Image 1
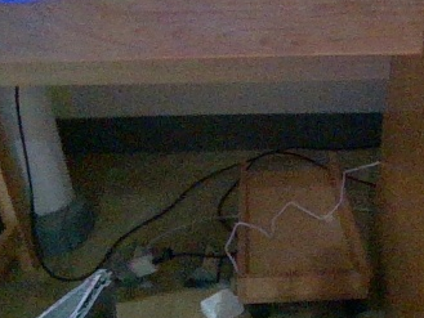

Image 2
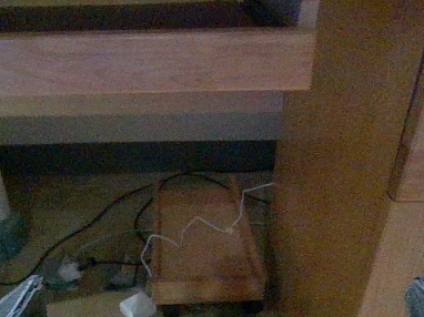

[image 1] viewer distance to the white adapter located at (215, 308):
0.964 m
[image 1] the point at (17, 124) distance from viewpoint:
1.036 m
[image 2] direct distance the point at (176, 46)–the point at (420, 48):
0.209 m
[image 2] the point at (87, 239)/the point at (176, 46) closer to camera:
the point at (176, 46)
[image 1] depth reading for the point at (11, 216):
1.081 m
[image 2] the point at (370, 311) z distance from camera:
0.515 m
